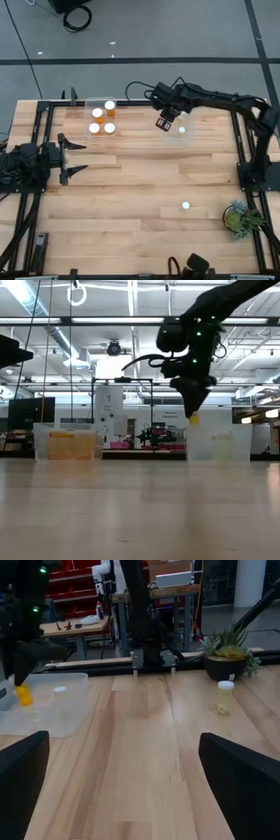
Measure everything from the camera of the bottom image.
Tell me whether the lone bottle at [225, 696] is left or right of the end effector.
Right
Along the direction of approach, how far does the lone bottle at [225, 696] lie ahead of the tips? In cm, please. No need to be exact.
35 cm
